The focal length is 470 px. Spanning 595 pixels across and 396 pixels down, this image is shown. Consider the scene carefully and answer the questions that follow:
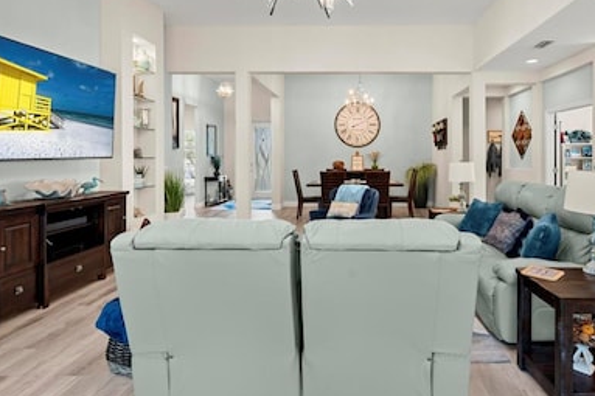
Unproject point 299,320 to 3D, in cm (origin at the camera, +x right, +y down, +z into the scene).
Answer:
(2, 50, 198)

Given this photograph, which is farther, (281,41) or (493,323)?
(281,41)

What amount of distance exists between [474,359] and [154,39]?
540 cm

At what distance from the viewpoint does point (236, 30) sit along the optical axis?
6.81 metres

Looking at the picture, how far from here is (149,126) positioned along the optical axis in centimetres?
624

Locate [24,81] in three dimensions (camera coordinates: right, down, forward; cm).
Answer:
(-212, -93, 395)

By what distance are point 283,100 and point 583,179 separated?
8989 millimetres

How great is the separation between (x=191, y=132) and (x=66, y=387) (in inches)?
350

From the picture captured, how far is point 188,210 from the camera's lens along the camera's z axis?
10.4 metres

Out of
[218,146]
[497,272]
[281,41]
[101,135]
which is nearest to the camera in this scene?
[497,272]

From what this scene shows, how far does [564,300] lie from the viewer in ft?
6.83

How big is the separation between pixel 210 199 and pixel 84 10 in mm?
7037

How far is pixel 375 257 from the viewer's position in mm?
1710

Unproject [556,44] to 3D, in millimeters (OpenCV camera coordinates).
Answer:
(2951, -1748, 4913)

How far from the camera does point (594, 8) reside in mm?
3574

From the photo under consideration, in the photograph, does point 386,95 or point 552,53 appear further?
point 386,95

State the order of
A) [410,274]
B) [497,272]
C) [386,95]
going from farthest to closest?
[386,95] → [497,272] → [410,274]

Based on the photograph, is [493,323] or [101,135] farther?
[101,135]

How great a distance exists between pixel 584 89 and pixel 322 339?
18.6ft

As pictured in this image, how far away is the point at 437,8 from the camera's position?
18.6ft

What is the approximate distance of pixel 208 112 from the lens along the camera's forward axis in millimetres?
12146

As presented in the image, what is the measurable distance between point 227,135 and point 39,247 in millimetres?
9438

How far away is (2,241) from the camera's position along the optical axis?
141 inches
